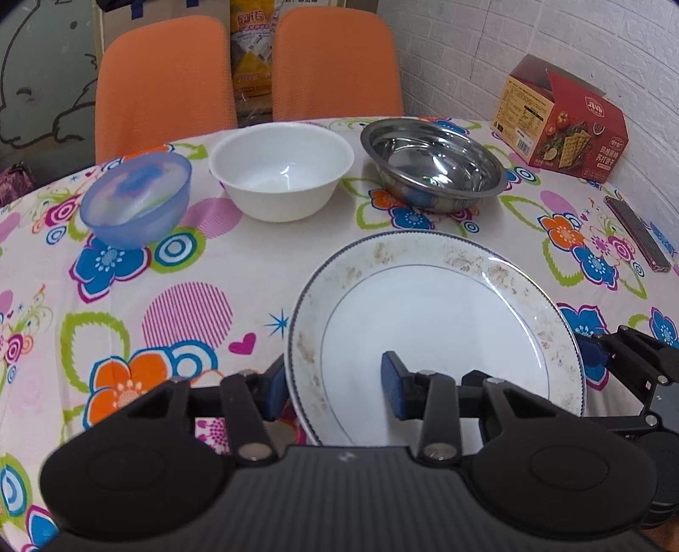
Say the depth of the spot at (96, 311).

Approx. 17.1 centimetres

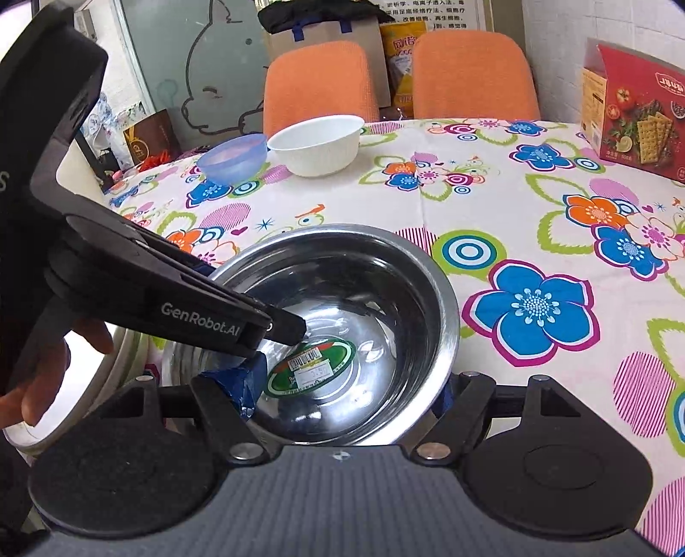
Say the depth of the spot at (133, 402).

Approx. 7.2 centimetres

